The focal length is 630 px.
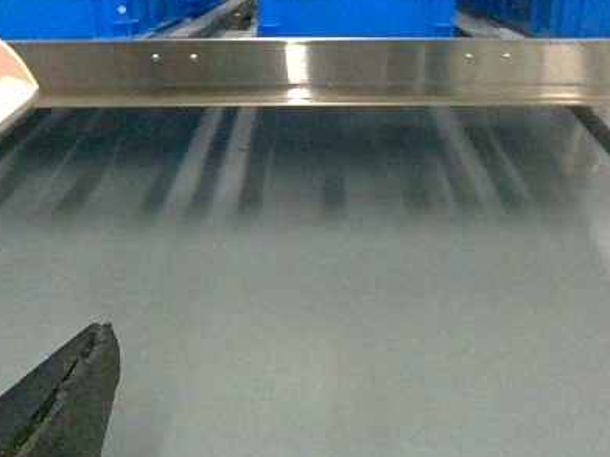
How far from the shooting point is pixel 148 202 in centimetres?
124.1

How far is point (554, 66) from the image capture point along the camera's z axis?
2.977 feet

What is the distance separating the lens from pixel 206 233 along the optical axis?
3.727ft

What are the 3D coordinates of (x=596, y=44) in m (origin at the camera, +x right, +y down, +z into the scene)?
(0.425, -0.269, 0.892)

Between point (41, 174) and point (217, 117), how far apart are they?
0.467m

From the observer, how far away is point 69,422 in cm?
8.3

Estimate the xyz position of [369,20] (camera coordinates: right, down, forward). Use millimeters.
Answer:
(99, -318, 944)

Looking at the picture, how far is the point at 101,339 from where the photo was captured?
0.308ft

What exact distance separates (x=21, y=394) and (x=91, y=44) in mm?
925

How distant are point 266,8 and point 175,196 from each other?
1.529ft

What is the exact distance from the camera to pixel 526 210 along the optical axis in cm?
117.1

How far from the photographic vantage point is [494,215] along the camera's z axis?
3.801 ft

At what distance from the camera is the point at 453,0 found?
3.029ft

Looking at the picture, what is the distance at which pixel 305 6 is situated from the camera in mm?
936

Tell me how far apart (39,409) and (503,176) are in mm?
1293

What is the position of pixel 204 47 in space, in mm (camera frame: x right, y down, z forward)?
(-147, -266, 908)

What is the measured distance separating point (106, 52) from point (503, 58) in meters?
0.586
